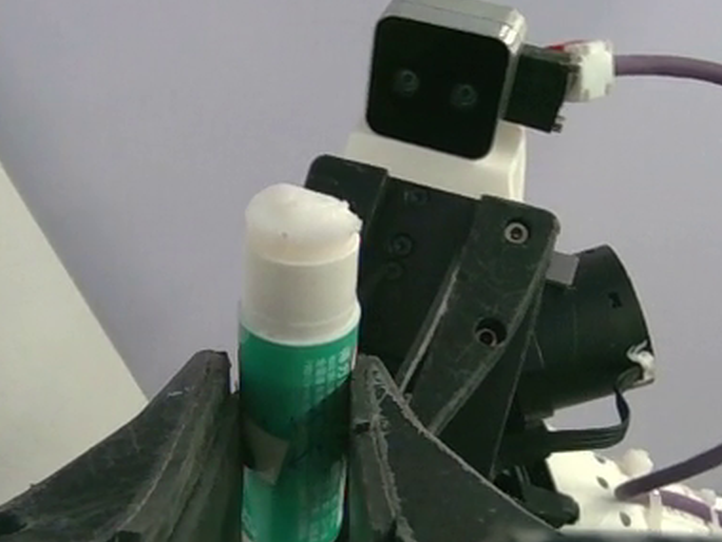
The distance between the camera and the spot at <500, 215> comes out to 23 centimeters.
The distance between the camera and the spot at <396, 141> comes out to 27 centimeters.
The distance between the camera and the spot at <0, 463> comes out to 57 centimeters.
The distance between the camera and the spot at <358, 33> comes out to 76 centimeters.
